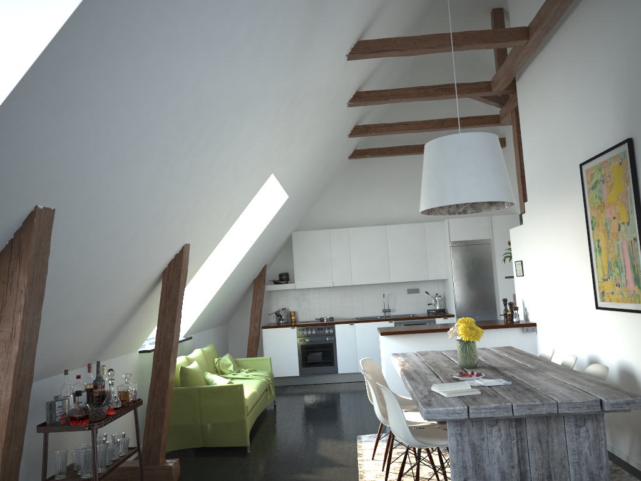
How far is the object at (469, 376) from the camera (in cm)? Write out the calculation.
Edge pixels: (449, 375), (485, 375)
Actual span: about 23.5 cm
Span in pixels = 485 - 449 = 36 px
Focal length: about 560 px
Depth = focal length * actual span / span in pixels = 560 * 23.5 / 36 = 365.6 cm
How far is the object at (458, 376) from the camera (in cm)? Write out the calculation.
Edge pixels: (447, 374), (471, 377)
Actual span: about 15.8 cm
Span in pixels = sqrt((471 - 447)^2 + (377 - 374)^2) = 24 px
Depth = focal length * actual span / span in pixels = 560 * 15.8 / 24 = 368.7 cm
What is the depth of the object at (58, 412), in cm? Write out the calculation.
Edge pixels: (58, 395), (58, 425)
Actual span: about 18.1 cm
Span in pixels = 425 - 395 = 30 px
Depth = focal length * actual span / span in pixels = 560 * 18.1 / 30 = 337.9 cm
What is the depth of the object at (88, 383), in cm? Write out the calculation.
Edge pixels: (89, 363), (88, 403)
Actual span: about 27.8 cm
Span in pixels = sqrt((89 - 88)^2 + (403 - 363)^2) = 40 px
Depth = focal length * actual span / span in pixels = 560 * 27.8 / 40 = 389.2 cm
